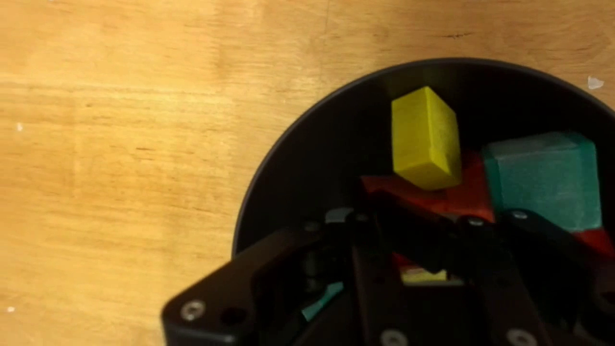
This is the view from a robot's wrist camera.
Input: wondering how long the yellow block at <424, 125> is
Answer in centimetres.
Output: 4.2
